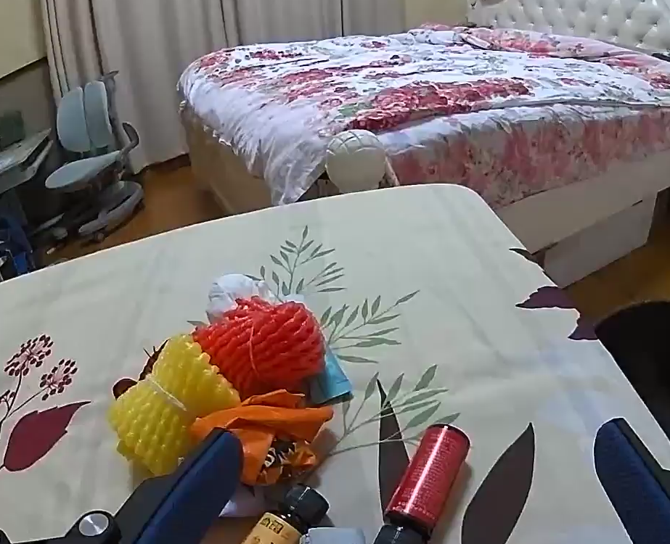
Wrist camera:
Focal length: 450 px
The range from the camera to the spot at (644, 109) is 999mm.
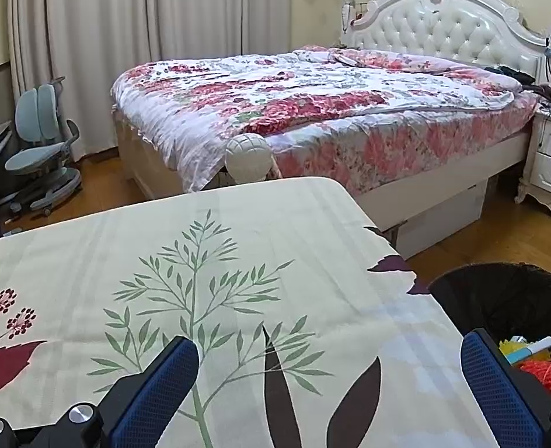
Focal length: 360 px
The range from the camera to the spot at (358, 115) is 899mm.
